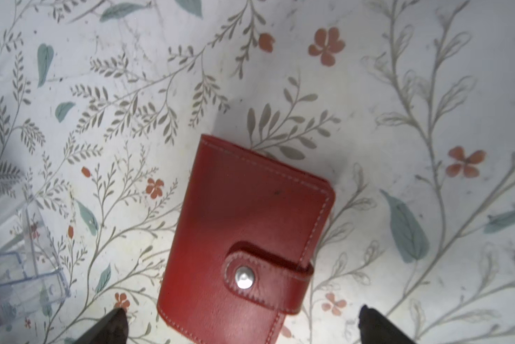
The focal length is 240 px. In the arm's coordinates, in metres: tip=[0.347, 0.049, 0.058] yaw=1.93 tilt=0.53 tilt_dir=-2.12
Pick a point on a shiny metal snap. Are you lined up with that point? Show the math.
Shiny metal snap: pixel (244, 277)
Where the gripper would land: (256, 297)
Offset right in the image ≈ -0.005 m
Offset up in the image ≈ 0.009 m
Image right, in the arm's axes = (cos(yaw), sin(yaw)) = (cos(1.93), sin(1.93)) = (-0.352, 0.936)
Image up, in the arm's axes = (-sin(yaw), cos(yaw)) = (-0.936, -0.352)
Move = offset right × image right + offset up × image up = -0.005 × (-0.352, 0.936) + 0.009 × (-0.936, -0.352) = (-0.007, -0.008) m
New position = tip + move = (0.347, 0.049) + (-0.007, -0.008) = (0.340, 0.041) m
Length of the move = √((-0.007)² + (-0.008)²) = 0.011 m
Lined up (within 0.02 m)? 0.011 < 0.02, so yes
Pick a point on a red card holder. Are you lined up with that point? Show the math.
Red card holder: pixel (256, 205)
Where the gripper would land: (256, 297)
Offset right in the image ≈ -0.001 m
Offset up in the image ≈ 0.041 m
Image right, in the arm's axes = (cos(yaw), sin(yaw)) = (cos(1.93), sin(1.93)) = (-0.352, 0.936)
Image up, in the arm's axes = (-sin(yaw), cos(yaw)) = (-0.936, -0.352)
Move = offset right × image right + offset up × image up = -0.001 × (-0.352, 0.936) + 0.041 × (-0.936, -0.352) = (-0.038, -0.015) m
New position = tip + move = (0.347, 0.049) + (-0.038, -0.015) = (0.309, 0.034) m
Length of the move = √((-0.038)² + (-0.015)²) = 0.041 m
Lined up (within 0.02 m)? 0.041 ≥ 0.02, so no
